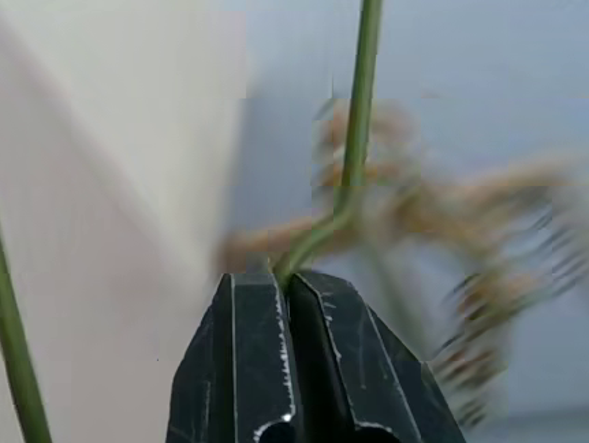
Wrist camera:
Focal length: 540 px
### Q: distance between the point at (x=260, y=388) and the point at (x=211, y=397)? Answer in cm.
~0.6 centimetres

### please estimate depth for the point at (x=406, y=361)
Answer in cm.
~7.0 centimetres

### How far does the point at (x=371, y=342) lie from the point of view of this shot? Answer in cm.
~7.1 centimetres

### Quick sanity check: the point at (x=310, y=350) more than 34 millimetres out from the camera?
yes

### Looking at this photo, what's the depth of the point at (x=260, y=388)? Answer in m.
~0.062 metres

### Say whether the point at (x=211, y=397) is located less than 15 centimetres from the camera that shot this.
yes

